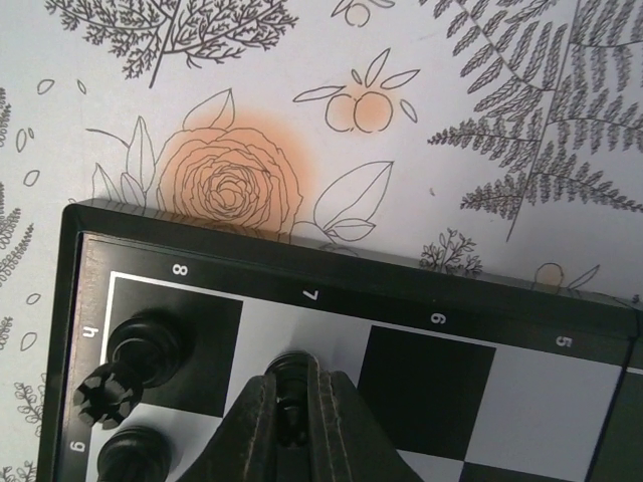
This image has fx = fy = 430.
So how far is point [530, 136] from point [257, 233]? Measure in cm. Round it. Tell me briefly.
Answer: Between point [530, 136] and point [257, 233], the distance is 8 cm.
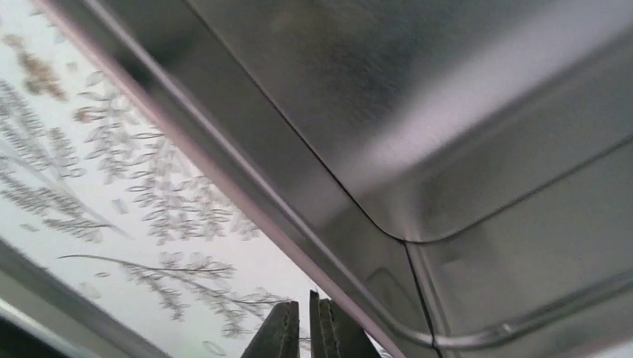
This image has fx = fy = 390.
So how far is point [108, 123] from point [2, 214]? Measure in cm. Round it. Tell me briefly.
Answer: Between point [108, 123] and point [2, 214], the distance is 6 cm.
